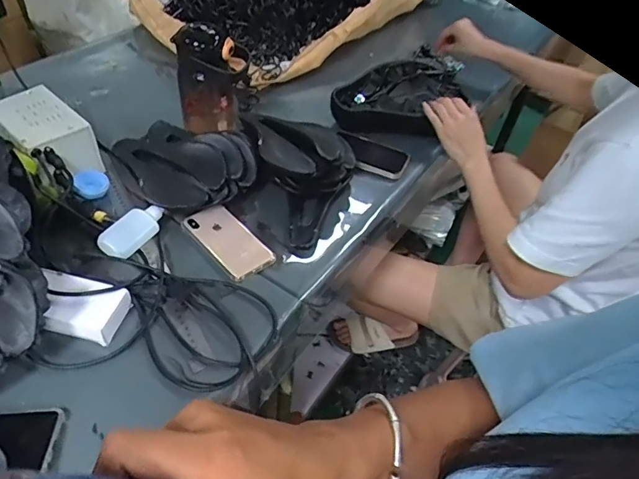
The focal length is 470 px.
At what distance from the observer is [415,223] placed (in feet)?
5.380

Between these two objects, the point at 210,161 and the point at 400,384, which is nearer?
the point at 210,161

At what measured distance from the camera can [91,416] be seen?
0.503 m

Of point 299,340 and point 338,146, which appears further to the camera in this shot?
point 299,340

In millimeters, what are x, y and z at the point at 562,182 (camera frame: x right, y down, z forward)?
(388, -92, 748)

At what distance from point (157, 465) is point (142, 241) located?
51.5cm

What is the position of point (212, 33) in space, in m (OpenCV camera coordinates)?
(-0.168, -0.323, 0.733)

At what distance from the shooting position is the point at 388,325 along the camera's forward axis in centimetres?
128.0

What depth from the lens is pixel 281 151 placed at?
70.4cm

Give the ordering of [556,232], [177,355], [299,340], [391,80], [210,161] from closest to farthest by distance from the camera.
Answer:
1. [177,355]
2. [556,232]
3. [210,161]
4. [391,80]
5. [299,340]

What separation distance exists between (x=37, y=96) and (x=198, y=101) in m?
0.243

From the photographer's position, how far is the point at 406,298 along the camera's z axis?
968mm

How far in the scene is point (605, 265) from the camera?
69.1 cm

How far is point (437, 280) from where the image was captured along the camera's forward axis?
0.946 meters

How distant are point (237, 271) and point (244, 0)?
2.213 ft

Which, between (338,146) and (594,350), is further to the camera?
(338,146)

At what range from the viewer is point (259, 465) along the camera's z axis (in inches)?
7.59

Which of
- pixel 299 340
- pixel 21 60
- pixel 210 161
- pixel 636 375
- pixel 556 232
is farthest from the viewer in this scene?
pixel 21 60

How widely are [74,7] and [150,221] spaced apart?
235.7 cm

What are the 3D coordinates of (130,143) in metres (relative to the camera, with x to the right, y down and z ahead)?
(-0.315, -0.161, 0.781)

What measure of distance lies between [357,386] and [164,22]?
1.126 metres

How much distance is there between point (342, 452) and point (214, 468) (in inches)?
2.95

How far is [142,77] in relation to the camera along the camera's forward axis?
125.5cm
